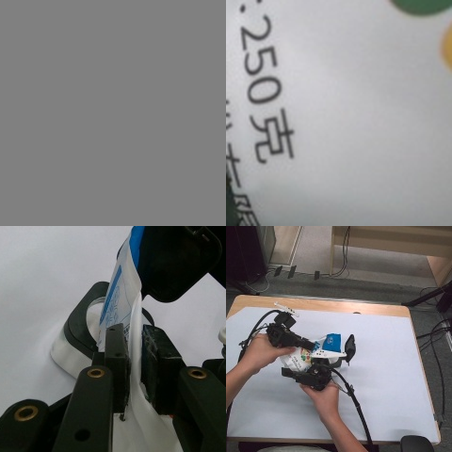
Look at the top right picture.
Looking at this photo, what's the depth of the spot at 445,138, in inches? ~2 in
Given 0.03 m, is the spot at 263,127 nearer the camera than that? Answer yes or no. No
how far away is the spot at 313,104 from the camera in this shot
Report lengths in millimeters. ~62 mm
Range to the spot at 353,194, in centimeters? ~6 cm
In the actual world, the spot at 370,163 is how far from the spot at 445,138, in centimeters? ~1 cm
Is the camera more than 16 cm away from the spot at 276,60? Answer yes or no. No
